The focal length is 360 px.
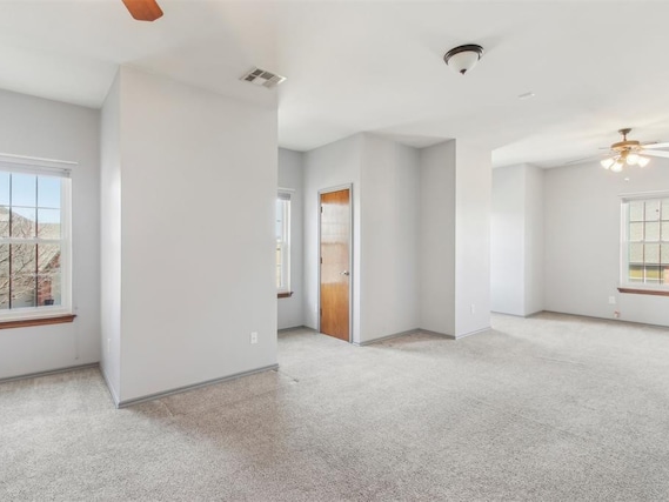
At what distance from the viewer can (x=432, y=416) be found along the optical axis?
2.80 metres

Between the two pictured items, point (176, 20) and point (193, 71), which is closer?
point (176, 20)

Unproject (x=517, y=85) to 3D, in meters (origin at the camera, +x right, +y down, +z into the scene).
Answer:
(1.68, -1.52, 3.32)

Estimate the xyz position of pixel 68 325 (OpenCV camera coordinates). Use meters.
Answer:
(-2.72, 0.76, 3.72)

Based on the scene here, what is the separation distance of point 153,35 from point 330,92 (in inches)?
61.3

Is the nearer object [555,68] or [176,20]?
[176,20]

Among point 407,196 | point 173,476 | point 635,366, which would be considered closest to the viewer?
point 173,476

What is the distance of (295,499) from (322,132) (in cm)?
402

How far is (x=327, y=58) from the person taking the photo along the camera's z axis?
2843mm

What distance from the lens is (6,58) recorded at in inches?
112

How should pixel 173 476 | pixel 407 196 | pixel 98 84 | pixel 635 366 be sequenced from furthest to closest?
1. pixel 407 196
2. pixel 635 366
3. pixel 98 84
4. pixel 173 476

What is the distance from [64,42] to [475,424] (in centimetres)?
408

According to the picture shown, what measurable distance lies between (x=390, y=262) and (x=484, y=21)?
325cm

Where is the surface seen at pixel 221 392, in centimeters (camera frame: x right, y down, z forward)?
(-101, 126, 324)

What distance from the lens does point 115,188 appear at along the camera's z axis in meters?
3.11

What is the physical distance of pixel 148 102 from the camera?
10.0 ft

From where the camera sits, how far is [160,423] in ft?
8.78

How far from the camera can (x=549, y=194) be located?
23.1 feet

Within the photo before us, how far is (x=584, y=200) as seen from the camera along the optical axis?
6.58m

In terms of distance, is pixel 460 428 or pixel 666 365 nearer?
pixel 460 428

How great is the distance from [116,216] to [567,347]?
17.4 feet

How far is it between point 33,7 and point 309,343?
406 centimetres

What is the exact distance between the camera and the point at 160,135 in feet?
10.2
